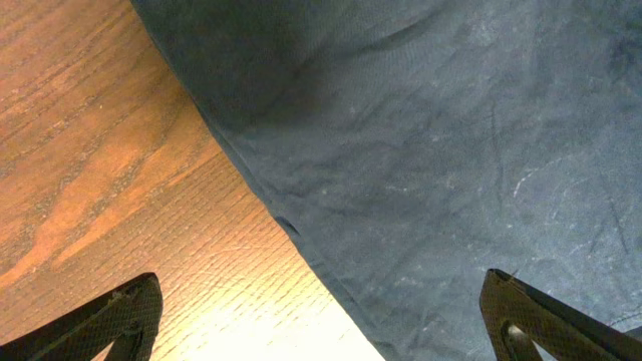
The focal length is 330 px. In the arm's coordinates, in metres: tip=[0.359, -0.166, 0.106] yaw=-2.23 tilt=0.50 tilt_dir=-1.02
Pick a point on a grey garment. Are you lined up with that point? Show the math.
Grey garment: at (424, 123)
Where the gripper would land: (285, 241)
Gap right in the picture ≈ 0.088 m
Gap up in the picture ≈ 0.076 m
Picture right, in the arm's axes = (cos(yaw), sin(yaw)) = (cos(-2.23), sin(-2.23)) = (-0.612, -0.790)
Picture up, in the arm's axes = (-sin(yaw), cos(yaw)) = (0.790, -0.612)
Move = gap right × picture right + gap up × picture up = 0.088 × (-0.612, -0.790) + 0.076 × (0.790, -0.612) = (0.006, -0.116) m
Goal = tip + move = (0.359, -0.166) + (0.006, -0.116) = (0.365, -0.282) m
Length of the move = √(0.006² + (-0.116)²) = 0.116 m
Lined up (within 0.02 m)? 0.116 ≥ 0.02, so no
